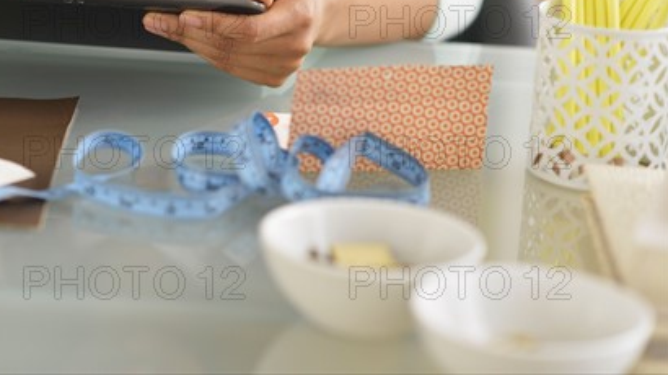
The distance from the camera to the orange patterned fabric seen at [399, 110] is 129.1 centimetres.
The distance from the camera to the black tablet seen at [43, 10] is 138.9 centimetres.
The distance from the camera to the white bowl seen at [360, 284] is 104.4 centimetres.
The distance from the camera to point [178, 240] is 117.3 centimetres.
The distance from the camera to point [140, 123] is 137.0 centimetres.
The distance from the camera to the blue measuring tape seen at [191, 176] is 122.5 centimetres.
